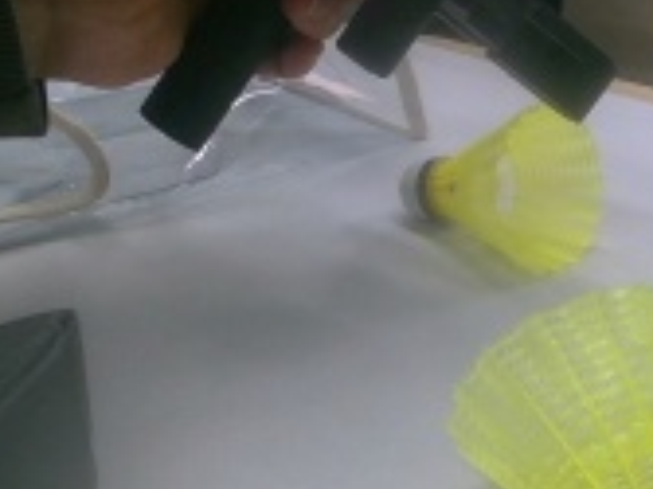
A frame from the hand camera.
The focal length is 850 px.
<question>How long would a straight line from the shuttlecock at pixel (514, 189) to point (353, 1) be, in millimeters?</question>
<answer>Roughly 113 mm.</answer>
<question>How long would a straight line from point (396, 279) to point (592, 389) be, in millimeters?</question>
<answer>Roughly 151 mm.</answer>
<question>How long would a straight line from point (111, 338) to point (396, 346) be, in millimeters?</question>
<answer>Roughly 96 mm.</answer>
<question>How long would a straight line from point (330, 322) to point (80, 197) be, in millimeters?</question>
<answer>Roughly 140 mm.</answer>
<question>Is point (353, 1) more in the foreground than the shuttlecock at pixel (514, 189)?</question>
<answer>Yes.</answer>
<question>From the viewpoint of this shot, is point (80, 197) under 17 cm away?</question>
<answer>No.</answer>
